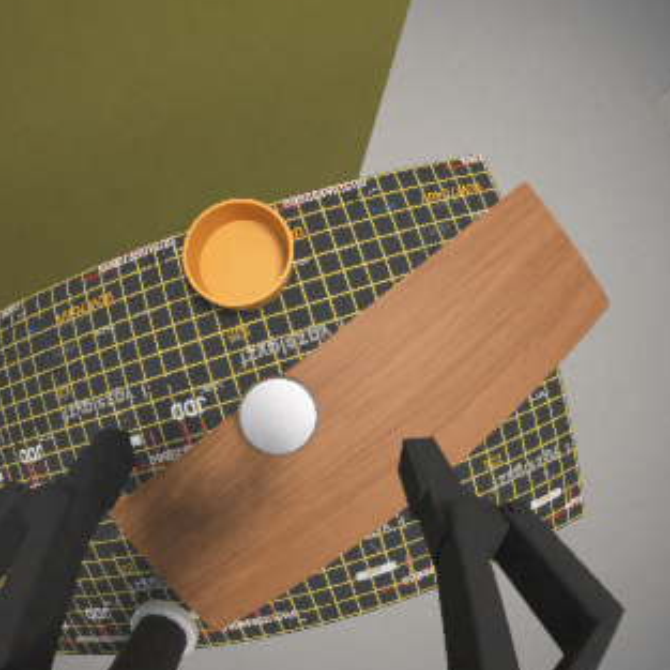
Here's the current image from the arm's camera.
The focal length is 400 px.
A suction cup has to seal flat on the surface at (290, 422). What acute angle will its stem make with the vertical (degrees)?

0

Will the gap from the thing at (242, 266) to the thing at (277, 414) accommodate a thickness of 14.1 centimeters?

no

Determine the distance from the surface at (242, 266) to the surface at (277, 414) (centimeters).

16.8

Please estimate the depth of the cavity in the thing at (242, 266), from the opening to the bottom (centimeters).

4.7

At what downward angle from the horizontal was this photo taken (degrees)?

83

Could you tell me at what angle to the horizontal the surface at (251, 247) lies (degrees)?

0

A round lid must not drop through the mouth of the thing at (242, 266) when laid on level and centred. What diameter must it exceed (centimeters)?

10.7

